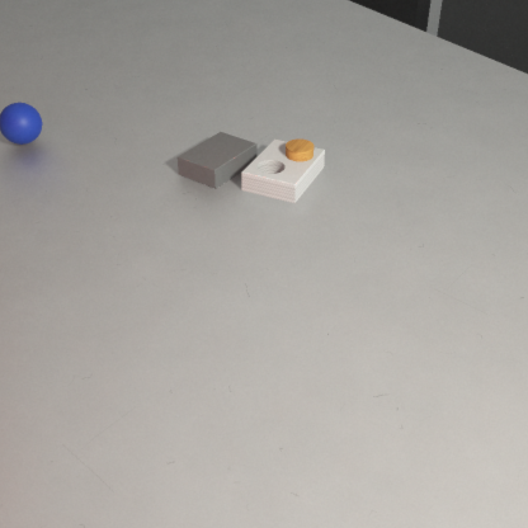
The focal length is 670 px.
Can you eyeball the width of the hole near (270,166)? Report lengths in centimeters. 2.9
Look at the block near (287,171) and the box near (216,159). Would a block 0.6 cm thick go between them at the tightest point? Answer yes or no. Yes
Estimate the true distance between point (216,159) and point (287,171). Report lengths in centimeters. 7.8
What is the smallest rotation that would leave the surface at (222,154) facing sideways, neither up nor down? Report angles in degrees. 90
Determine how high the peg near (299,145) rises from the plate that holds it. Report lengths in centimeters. 1.1
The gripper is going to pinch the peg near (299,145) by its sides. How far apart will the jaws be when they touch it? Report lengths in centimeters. 3.0
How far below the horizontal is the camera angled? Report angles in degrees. 38
